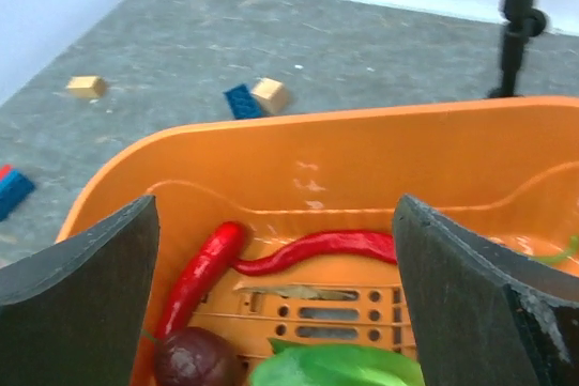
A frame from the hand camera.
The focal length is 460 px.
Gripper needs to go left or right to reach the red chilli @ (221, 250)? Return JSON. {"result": "left"}
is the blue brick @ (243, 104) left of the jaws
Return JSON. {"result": true}
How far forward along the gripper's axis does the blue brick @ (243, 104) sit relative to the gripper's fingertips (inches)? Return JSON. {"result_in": 12.9}
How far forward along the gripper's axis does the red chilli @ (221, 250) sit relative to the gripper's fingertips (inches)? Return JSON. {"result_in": 4.3}
